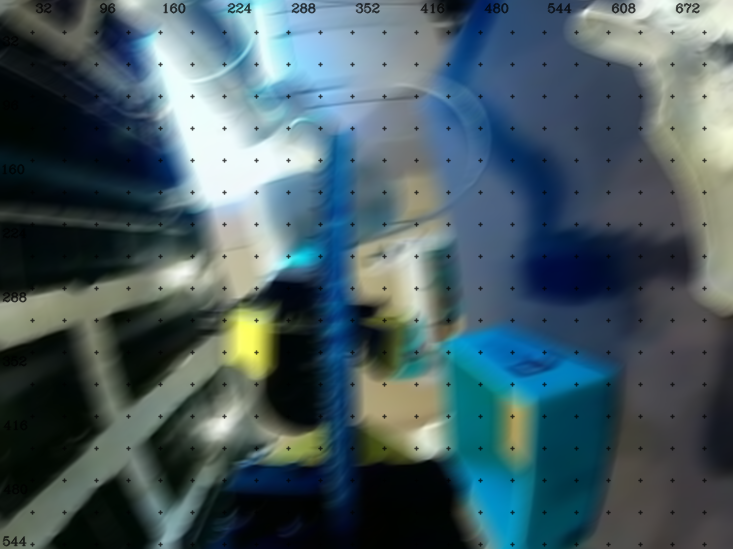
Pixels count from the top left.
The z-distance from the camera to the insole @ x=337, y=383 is 0.07 meters.
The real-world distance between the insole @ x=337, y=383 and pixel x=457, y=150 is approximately 0.83 meters.
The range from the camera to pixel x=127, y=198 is 4.22 meters.
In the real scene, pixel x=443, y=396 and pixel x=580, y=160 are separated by 2.65 meters, point to point.
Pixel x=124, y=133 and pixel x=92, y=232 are 1.71 meters apart.
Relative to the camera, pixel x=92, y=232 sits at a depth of 3.55 meters.
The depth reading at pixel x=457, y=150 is 0.80 meters.
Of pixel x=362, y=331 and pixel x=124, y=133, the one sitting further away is pixel x=124, y=133.
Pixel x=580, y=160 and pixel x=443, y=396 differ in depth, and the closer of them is pixel x=580, y=160.
